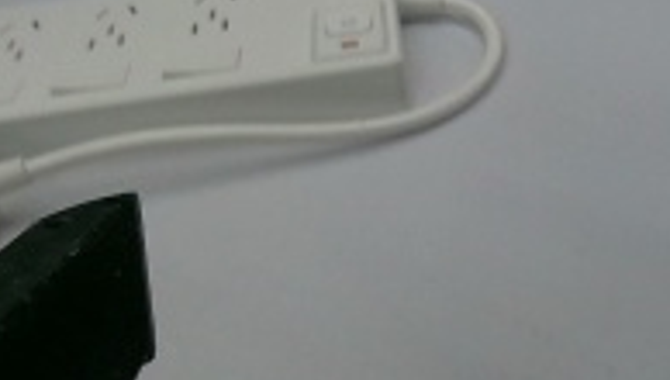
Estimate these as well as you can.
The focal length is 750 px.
What's the range from the camera to the surface at column 253, row 105, in mm? Roughly is fine. Answer in JSON. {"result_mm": 285}
which one closer to camera, the surface at column 91, row 354 or the surface at column 409, row 212? Answer in JSON. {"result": "surface at column 91, row 354"}
Along the viewing direction, how far away is the surface at column 471, row 371, in mm? Roughly is fine. Answer in JSON. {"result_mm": 205}
How far does the surface at column 181, row 8 lie from the point of view of this shot, in mm? Roughly is fine. Answer in JSON. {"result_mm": 326}
